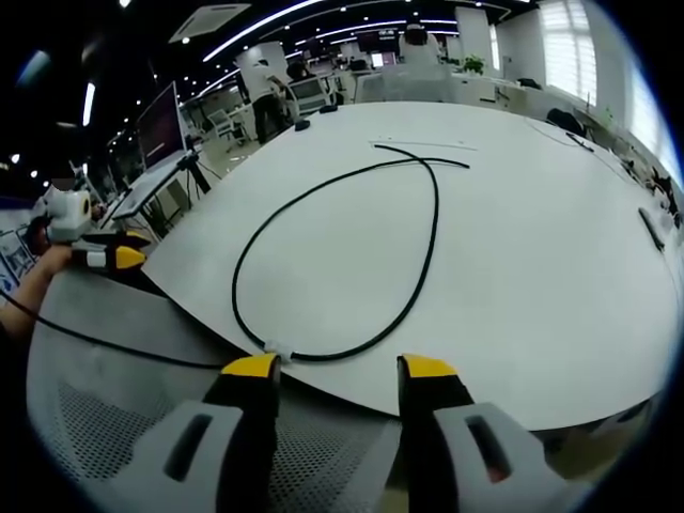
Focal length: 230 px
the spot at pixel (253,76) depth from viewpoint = 2613 mm
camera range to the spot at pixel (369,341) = 221 mm
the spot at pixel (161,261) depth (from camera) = 429 mm
